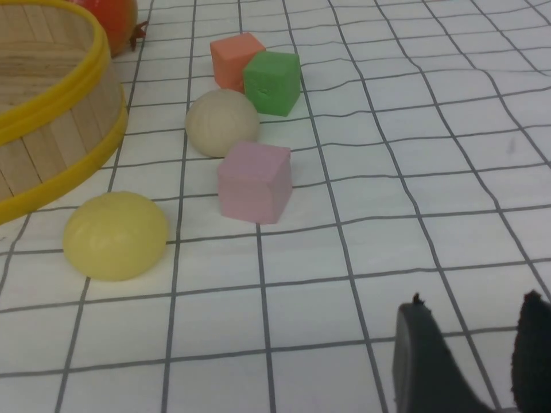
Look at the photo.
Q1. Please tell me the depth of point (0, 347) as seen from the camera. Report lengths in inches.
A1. 10.1

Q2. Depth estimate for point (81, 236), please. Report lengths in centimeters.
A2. 26.7

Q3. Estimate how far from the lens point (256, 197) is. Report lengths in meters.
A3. 0.295

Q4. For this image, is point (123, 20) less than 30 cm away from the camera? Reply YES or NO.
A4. NO

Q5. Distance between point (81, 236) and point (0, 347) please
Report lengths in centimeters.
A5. 6.6

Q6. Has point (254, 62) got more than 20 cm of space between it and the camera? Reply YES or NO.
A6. YES

